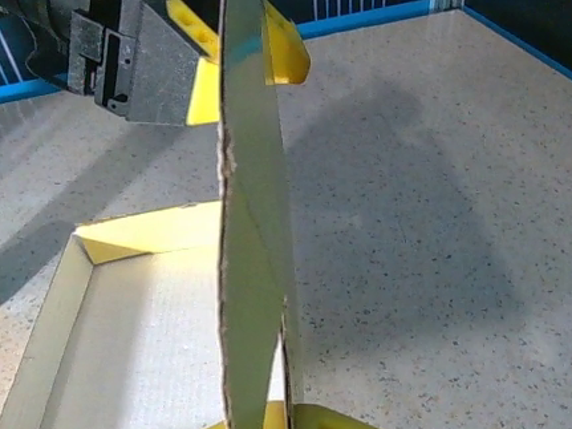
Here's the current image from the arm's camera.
Q: How big is the depth gap between the point at <497, 93> and the point at <384, 307>? In m, please. A rough figure will do. Just the number.
A: 0.21
Q: Let me check the distance from the point at <365, 294> to the point at <353, 24>. In m, please. A rough figure will do. Just the number.
A: 0.53
Q: From the camera's viewpoint, is the point at <555, 243> closer in than the point at <566, 165>? (Y/N)
A: Y
Q: Straight-line distance, the point at <384, 307> to the point at <497, 93>? In m, please. A rough figure will do. Just the number.
A: 0.33
Q: What depth would a depth sensor at the camera report for the point at <353, 24>? In m, please. A rough figure will do. Just the number.
A: 0.79
Q: Find the depth of the point at <365, 294>. In m, please. A rough figure will do. Just the number.
A: 0.38
Q: The point at <566, 165> from the point at <441, 27>, distance? In m, please. A rough figure will do. Just the number.
A: 0.33
